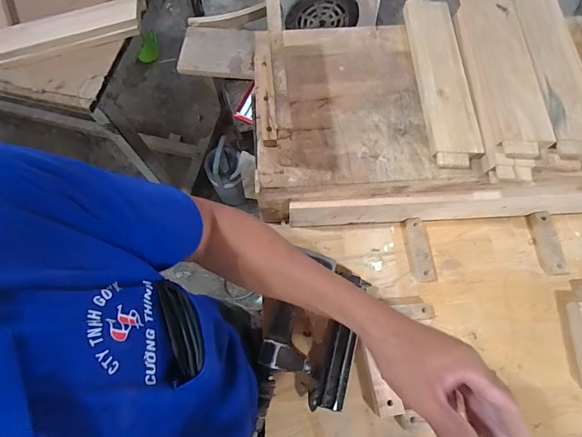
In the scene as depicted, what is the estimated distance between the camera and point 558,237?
2.076ft

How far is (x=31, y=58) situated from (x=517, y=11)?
3.596 ft

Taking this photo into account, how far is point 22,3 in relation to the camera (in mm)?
1097

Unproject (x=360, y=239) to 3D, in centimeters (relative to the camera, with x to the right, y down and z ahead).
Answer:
(13.1, 3.9, 64.9)

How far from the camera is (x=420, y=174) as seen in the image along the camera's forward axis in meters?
0.530

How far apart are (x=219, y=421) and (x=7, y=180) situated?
0.921ft

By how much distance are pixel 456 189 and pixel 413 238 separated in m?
0.116

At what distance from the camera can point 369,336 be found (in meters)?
0.322

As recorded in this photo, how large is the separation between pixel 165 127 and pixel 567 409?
1.857 meters

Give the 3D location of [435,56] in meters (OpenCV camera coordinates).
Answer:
(0.238, -0.266, 0.572)

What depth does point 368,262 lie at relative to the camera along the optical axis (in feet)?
2.092

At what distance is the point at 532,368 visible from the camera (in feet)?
1.887

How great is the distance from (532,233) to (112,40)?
1.067m

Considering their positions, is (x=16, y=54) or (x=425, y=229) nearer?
(x=425, y=229)

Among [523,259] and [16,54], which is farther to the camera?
[16,54]

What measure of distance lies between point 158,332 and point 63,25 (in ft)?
3.206

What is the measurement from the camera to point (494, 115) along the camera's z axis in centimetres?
51.2

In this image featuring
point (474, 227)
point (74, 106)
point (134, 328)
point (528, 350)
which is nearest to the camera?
point (134, 328)

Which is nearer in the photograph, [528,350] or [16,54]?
[528,350]

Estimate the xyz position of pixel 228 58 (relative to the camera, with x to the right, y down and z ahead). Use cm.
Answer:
(-17.7, -45.1, 98.0)

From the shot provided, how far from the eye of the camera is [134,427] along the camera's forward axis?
0.742 feet

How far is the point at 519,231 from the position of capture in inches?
25.77

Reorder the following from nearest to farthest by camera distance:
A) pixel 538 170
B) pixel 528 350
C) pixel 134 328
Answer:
pixel 134 328, pixel 538 170, pixel 528 350
